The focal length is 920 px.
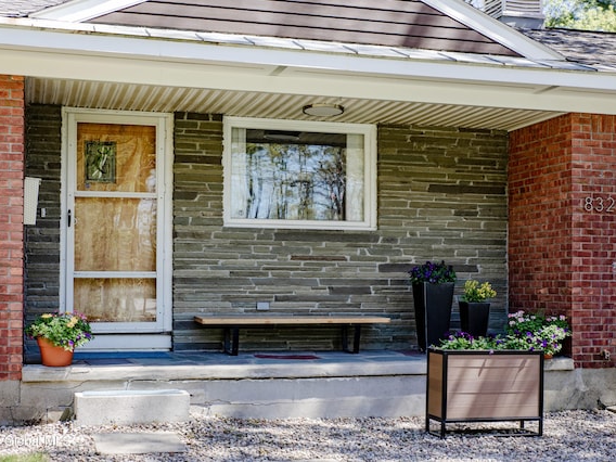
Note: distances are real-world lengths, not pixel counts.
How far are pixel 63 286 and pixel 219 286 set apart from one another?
144 cm

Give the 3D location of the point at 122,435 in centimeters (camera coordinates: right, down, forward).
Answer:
(-132, 145, 653)

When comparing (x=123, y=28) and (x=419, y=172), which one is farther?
(x=419, y=172)

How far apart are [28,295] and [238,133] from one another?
8.19ft

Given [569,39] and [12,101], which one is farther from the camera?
[569,39]

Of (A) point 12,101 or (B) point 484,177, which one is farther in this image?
(B) point 484,177

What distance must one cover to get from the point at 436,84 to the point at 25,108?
3.55 m

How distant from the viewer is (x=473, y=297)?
8.92 m

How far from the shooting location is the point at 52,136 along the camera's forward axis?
843 cm

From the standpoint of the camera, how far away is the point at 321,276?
9078 mm

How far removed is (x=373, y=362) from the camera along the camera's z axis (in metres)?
7.88

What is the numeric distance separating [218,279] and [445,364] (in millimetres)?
2829

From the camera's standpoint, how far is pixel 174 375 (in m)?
7.32

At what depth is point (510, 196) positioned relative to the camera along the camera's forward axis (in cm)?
960

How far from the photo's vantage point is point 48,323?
7219 mm

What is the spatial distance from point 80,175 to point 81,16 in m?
1.89

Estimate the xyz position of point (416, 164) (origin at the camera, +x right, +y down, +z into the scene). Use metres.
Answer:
(1.11, -0.68, 9.37)

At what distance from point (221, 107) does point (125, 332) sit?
7.51 ft

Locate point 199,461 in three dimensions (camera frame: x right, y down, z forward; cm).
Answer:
(-71, 150, 595)

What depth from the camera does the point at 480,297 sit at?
29.2 feet

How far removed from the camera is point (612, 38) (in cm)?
995
